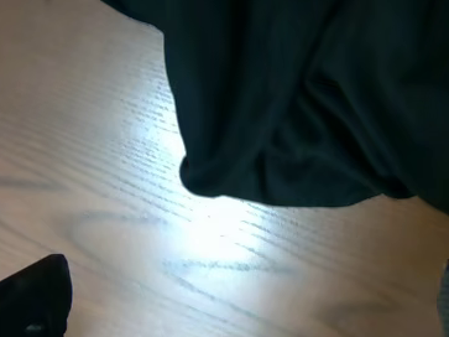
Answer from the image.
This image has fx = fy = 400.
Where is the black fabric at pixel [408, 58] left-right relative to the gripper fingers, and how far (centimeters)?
Right 8.5 cm.
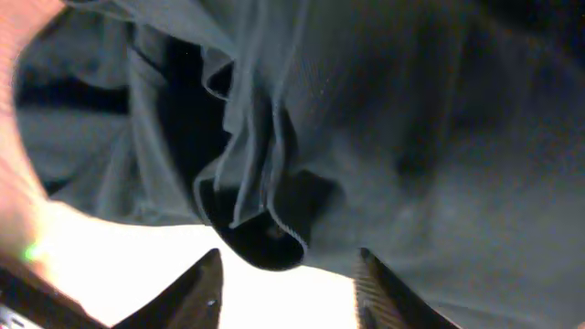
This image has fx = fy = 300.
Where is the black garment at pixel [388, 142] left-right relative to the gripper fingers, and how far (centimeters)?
Right 4.1 cm.
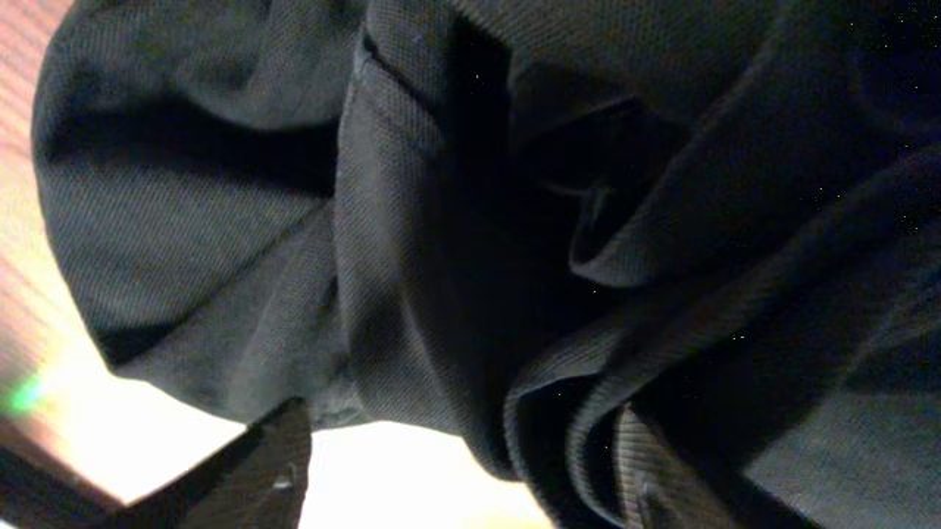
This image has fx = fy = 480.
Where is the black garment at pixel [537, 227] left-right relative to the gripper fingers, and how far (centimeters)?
Right 1.5 cm.
